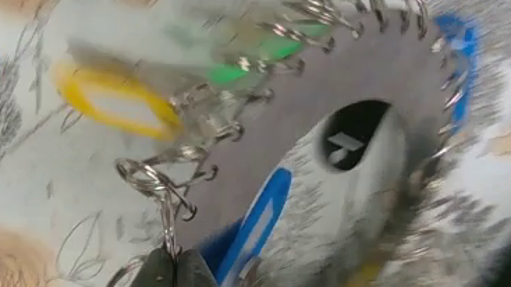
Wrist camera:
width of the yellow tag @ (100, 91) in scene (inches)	0.7
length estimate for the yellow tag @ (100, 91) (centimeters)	4.5
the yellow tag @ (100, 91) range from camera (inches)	8.1
